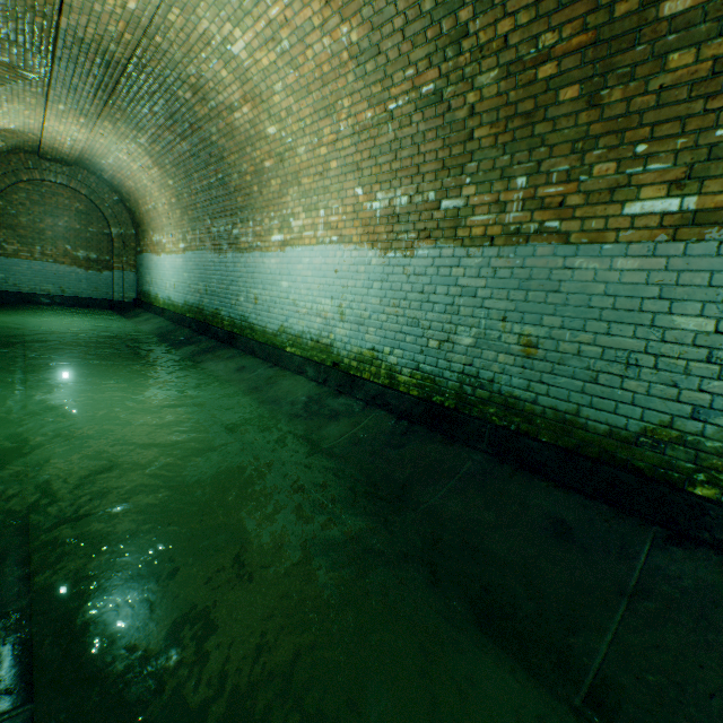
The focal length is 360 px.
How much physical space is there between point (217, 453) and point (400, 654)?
8.19 ft

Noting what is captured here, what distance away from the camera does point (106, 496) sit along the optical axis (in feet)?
8.82

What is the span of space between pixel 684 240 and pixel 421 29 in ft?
9.01

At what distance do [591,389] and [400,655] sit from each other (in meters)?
2.19

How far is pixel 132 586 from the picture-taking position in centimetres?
194

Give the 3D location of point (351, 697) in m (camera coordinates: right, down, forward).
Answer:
(-0.04, 1.43, 1.54)

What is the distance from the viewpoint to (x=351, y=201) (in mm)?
4555

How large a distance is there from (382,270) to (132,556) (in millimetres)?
3467

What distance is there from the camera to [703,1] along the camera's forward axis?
2061 millimetres

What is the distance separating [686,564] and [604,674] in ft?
3.07

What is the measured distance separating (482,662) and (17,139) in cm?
1456

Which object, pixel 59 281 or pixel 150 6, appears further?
pixel 59 281

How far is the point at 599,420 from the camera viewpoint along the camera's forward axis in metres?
2.69

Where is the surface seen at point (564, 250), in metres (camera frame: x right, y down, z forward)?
(1.58, -0.87, 2.82)

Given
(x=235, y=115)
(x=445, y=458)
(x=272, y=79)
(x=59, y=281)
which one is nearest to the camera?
(x=445, y=458)

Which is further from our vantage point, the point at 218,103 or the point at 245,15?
the point at 218,103

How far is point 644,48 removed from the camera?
7.53 ft

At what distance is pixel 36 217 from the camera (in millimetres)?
11734

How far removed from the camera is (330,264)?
16.3 feet

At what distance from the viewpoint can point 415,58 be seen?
333cm

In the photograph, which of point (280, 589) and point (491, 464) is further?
point (491, 464)

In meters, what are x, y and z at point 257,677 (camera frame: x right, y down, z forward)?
(-0.45, 1.37, 1.57)

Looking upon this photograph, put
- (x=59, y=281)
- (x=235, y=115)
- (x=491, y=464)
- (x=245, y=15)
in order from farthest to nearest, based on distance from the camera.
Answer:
(x=59, y=281)
(x=235, y=115)
(x=245, y=15)
(x=491, y=464)
